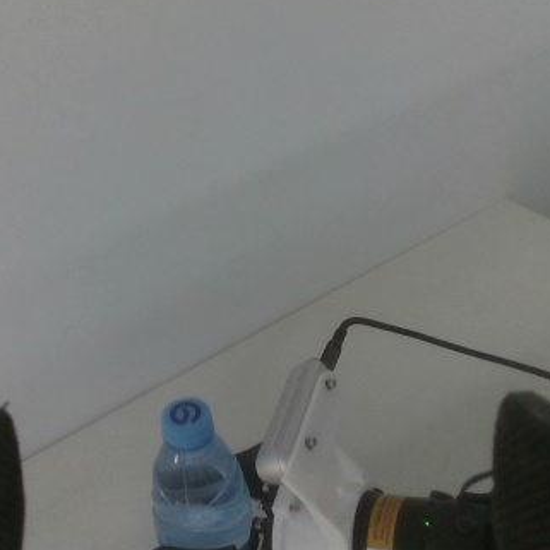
**how far from the bottle are the gripper tips right now
Use cm. Digits only.**
37.8

